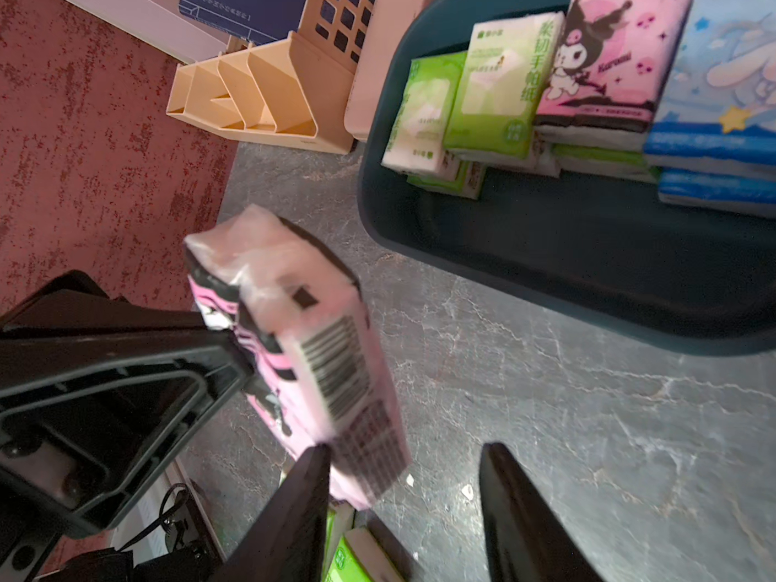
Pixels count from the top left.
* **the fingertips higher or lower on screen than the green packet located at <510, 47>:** Lower
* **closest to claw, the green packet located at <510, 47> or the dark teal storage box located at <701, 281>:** The dark teal storage box
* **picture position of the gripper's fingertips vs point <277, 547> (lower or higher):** Higher
